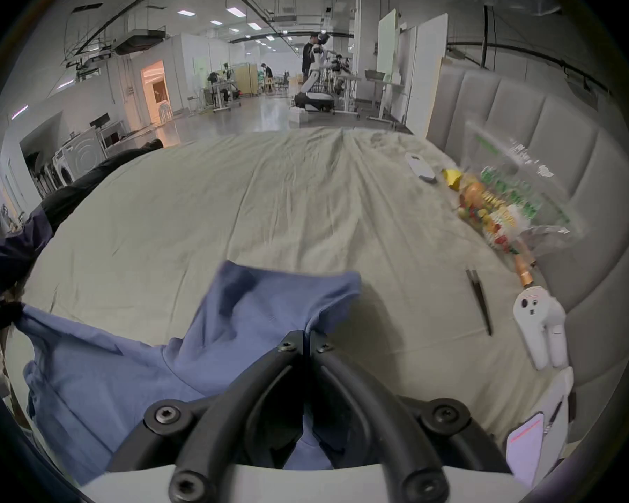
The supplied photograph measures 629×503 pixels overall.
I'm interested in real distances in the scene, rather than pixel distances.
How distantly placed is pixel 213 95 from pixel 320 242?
6.297 m

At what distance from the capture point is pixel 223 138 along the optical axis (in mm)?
624

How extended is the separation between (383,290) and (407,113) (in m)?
3.310

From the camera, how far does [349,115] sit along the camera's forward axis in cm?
291.6

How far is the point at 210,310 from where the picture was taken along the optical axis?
20.1 cm

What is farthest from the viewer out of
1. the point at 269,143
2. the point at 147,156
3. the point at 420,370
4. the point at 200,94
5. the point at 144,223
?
the point at 200,94

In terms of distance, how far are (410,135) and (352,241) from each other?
0.696 metres

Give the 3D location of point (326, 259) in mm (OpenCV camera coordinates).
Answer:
(16, 11, 260)

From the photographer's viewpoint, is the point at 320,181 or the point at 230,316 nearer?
the point at 230,316

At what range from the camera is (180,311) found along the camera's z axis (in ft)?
0.663

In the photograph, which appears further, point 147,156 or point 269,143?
point 147,156

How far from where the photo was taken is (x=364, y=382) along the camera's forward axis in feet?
0.191

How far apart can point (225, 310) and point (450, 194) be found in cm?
49.3

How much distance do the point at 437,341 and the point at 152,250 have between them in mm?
434

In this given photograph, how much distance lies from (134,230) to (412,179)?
2.029ft

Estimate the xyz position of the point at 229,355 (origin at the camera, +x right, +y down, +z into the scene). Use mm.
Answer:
(-82, 102, 165)

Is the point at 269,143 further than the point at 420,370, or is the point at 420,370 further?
the point at 269,143

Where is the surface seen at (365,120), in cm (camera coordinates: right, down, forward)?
(84.4, -212.2, 271.2)

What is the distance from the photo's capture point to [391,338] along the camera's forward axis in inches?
7.61

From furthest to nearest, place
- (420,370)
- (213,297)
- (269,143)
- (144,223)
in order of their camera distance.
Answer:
(269,143), (144,223), (213,297), (420,370)

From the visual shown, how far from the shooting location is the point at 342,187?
0.372 metres

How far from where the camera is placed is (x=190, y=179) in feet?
1.356

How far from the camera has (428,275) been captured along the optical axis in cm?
24.5
